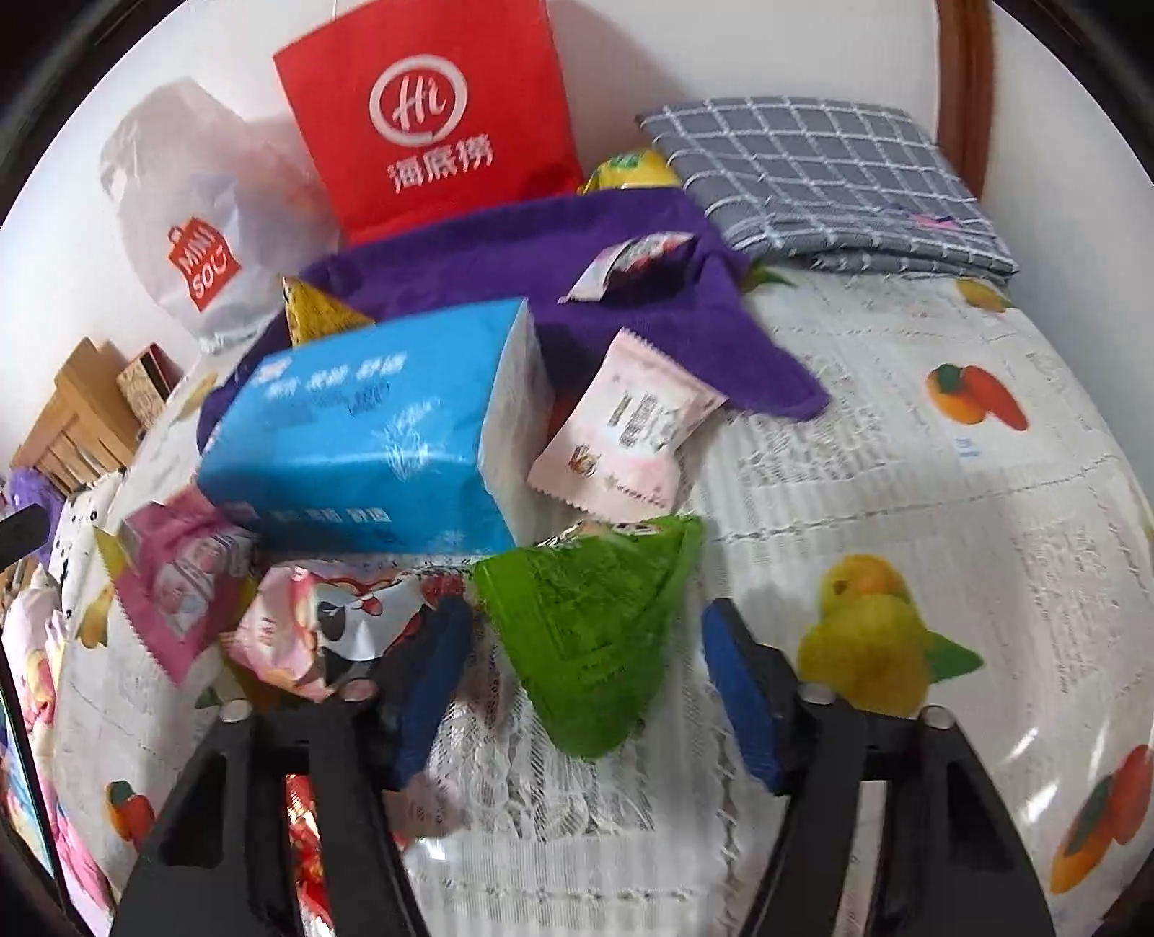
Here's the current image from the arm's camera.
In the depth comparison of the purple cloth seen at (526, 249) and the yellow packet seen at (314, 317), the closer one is the yellow packet.
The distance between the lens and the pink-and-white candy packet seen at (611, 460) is 0.157 m.
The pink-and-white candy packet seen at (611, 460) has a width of 0.045 m.
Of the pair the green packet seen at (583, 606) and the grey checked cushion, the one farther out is the grey checked cushion.
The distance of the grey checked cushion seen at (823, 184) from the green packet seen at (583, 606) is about 0.389 m.
